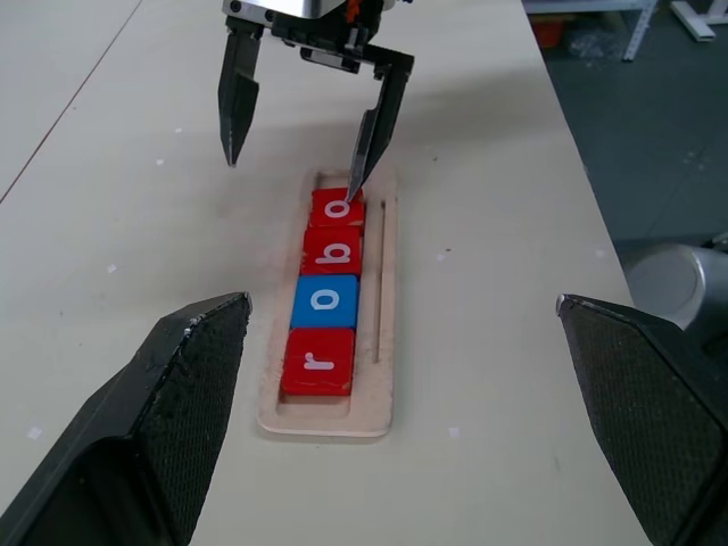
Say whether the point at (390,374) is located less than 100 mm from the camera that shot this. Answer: no
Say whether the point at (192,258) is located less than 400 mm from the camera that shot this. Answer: yes
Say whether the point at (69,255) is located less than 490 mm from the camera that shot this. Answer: yes
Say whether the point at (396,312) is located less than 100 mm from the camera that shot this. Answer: no
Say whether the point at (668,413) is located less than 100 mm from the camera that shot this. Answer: yes
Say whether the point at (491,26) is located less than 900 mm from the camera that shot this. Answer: yes
